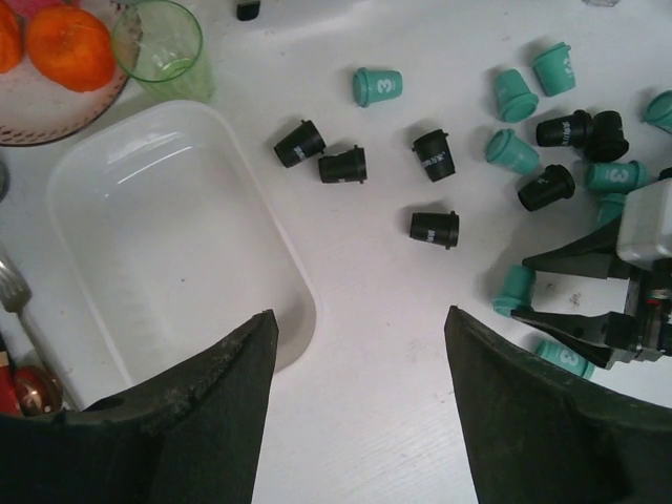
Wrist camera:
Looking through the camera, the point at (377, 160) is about 15.9 inches away.
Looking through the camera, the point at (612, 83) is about 16.5 inches away.
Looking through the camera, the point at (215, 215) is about 15.4 inches away.
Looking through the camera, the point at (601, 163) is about 15.4 inches away.
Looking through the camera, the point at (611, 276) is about 12.7 inches away.
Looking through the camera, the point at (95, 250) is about 14.2 inches away.
